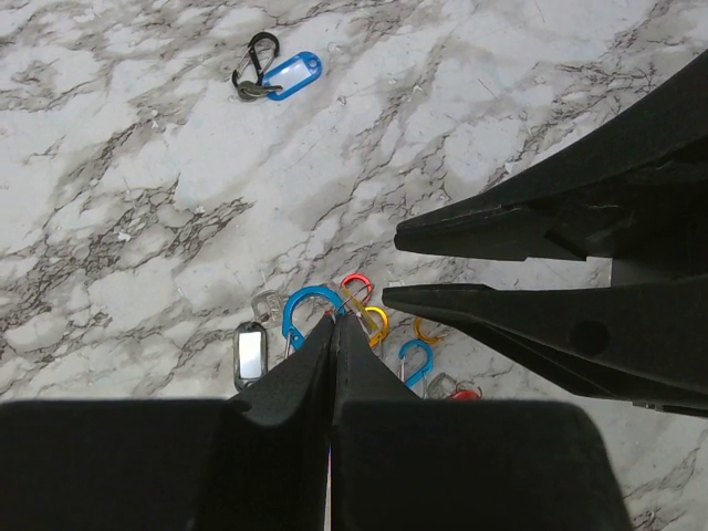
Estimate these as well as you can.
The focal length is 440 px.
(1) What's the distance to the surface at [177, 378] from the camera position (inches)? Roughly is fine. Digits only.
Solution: 11
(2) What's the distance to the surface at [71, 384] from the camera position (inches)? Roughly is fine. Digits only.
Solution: 11
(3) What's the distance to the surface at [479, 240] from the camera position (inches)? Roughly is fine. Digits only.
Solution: 6
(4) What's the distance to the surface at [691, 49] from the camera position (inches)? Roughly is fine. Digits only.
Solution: 13
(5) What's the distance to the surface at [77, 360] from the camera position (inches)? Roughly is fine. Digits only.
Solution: 11
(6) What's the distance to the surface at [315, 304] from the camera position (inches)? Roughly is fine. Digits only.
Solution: 12
